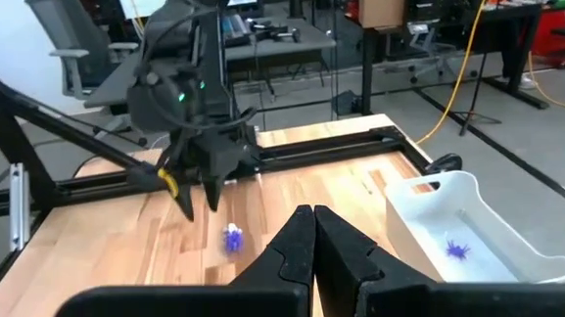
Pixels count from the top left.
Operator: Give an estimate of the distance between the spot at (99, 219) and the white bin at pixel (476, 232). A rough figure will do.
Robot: 64 cm
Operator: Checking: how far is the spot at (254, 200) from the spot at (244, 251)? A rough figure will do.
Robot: 13 cm
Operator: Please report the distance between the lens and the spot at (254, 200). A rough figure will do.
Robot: 59 cm
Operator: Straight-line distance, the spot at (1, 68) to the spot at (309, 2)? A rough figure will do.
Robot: 282 cm
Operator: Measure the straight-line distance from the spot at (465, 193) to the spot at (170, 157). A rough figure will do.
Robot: 43 cm
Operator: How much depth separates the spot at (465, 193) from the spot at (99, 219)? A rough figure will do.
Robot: 13 cm
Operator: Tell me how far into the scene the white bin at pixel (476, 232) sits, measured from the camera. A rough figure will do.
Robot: 45 cm
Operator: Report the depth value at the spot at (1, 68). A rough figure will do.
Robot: 260 cm
